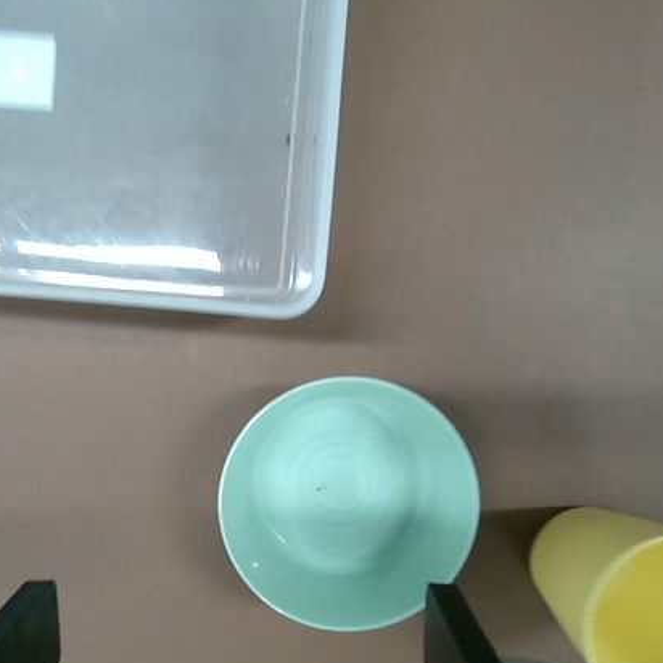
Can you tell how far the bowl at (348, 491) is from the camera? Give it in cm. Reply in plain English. The bowl at (348, 491) lies at roughly 33 centimeters from the camera.
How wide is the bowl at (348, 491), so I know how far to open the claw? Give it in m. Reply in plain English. From the image, the width of the bowl at (348, 491) is estimated at 0.12 meters.
